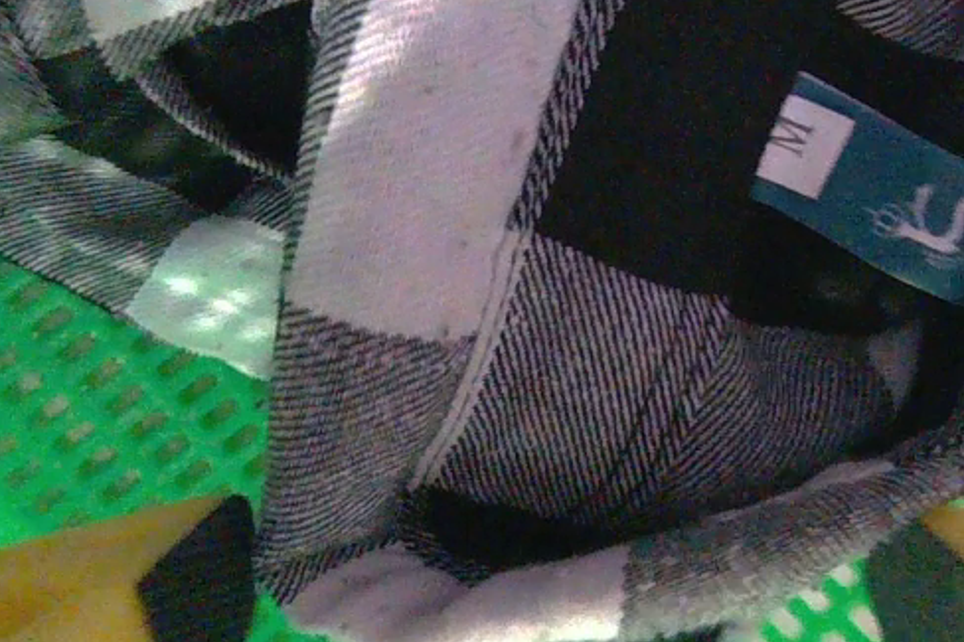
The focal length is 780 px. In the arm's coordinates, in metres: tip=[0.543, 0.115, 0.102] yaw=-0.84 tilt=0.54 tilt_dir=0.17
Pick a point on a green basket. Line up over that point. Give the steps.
Green basket: pixel (40, 364)
Spot straight below the gripper: (562, 489)
Gap right in the image ≈ -0.079 m
Gap up in the image ≈ 0.003 m
Image right, in the arm's axes = (cos(yaw), sin(yaw)) = (cos(-0.84), sin(-0.84)) = (0.667, -0.745)
Image up, in the arm's axes = (-sin(yaw), cos(yaw)) = (0.745, 0.667)
Move = gap right × image right + gap up × image up = -0.079 × (0.667, -0.745) + 0.003 × (0.745, 0.667) = (-0.050, 0.061) m
New position = tip + move = (0.543, 0.115) + (-0.050, 0.061) = (0.493, 0.176) m
Distance to move = √((-0.050)² + 0.061²) = 0.079 m
Lined up already (within 0.02 m)? 0.079 ≥ 0.02, so no
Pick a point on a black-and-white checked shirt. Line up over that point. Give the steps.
Black-and-white checked shirt: pixel (514, 168)
Spot straight below the gripper: (562, 489)
Gap right in the image ≈ -0.011 m
Gap up in the image ≈ 0.038 m
Image right, in the arm's axes = (cos(yaw), sin(yaw)) = (cos(-0.84), sin(-0.84)) = (0.667, -0.745)
Image up, in the arm's axes = (-sin(yaw), cos(yaw)) = (0.745, 0.667)
Move = gap right × image right + gap up × image up = -0.011 × (0.667, -0.745) + 0.038 × (0.745, 0.667) = (0.021, 0.034) m
New position = tip + move = (0.543, 0.115) + (0.021, 0.034) = (0.564, 0.149) m
Distance to move = √(0.021² + 0.034²) = 0.040 m
Lined up already (within 0.02 m)? 0.040 ≥ 0.02, so no
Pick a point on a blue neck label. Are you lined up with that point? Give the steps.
Blue neck label: pixel (889, 188)
Spot straight below the gripper: (562, 489)
Gap right in the image ≈ 0.032 m
Gap up in the image ≈ 0.037 m
Image right, in the arm's axes = (cos(yaw), sin(yaw)) = (cos(-0.84), sin(-0.84)) = (0.667, -0.745)
Image up, in the arm's axes = (-sin(yaw), cos(yaw)) = (0.745, 0.667)
Move = gap right × image right + gap up × image up = 0.032 × (0.667, -0.745) + 0.037 × (0.745, 0.667) = (0.049, 0.001) m
New position = tip + move = (0.543, 0.115) + (0.049, 0.001) = (0.592, 0.116) m
Distance to move = √(0.049² + 0.001²) = 0.049 m
Lined up (within 0.02 m)? 0.049 ≥ 0.02, so no
